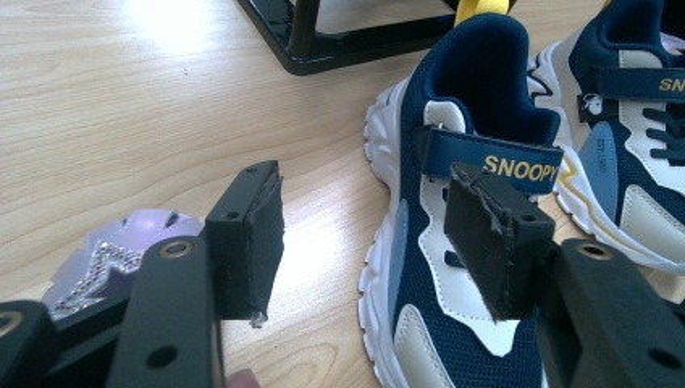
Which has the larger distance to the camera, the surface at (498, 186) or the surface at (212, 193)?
surface at (212, 193)
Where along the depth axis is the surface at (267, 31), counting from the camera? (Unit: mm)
277
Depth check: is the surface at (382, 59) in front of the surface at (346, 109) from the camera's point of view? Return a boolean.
false
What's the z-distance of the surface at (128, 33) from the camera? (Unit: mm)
253
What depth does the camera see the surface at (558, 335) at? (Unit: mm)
68
